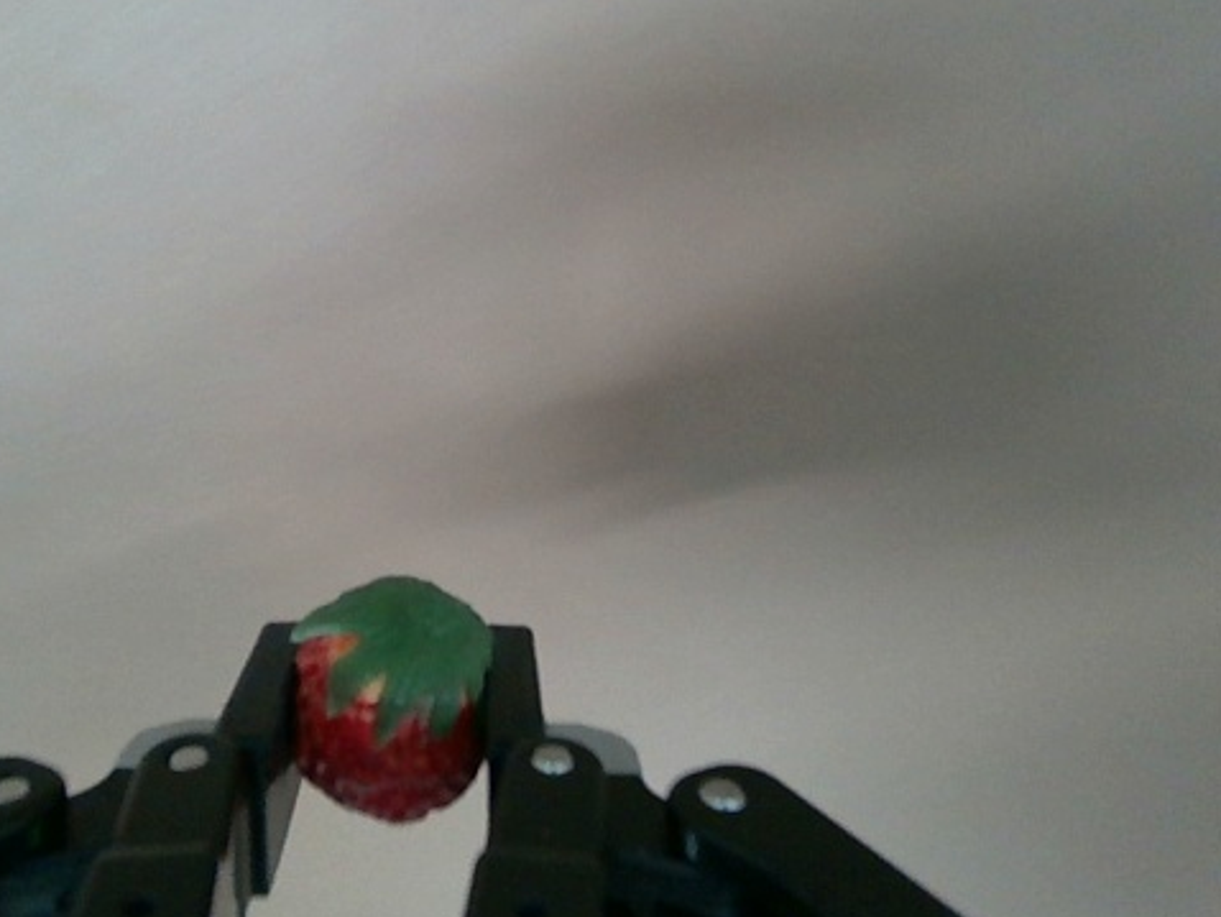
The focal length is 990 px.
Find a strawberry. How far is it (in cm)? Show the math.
Position in the image: (389, 724)
Edges: (392, 578), (392, 821)
Size in the image = 821 - 578 = 243 px
Real size: about 3.3 cm
Distance from the camera = focal length * real size / size in the image = 990 * 3.3 / 243 = 13.4 cm
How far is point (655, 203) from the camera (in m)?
0.230
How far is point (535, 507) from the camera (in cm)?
25.7
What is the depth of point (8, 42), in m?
0.233
